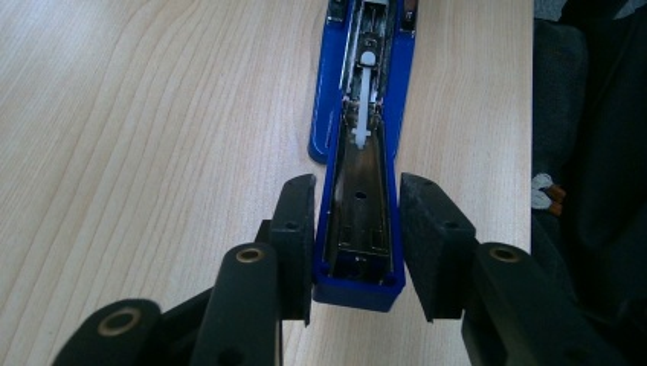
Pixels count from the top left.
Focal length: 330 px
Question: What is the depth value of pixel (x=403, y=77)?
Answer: Approx. 0.193 meters.

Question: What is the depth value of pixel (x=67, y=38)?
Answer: Approx. 0.207 meters.

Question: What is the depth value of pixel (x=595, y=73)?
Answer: Approx. 0.264 meters.

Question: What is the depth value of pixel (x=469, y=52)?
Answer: Approx. 0.210 meters.

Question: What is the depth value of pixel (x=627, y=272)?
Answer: Approx. 0.207 meters.

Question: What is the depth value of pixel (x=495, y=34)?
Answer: Approx. 0.214 meters.

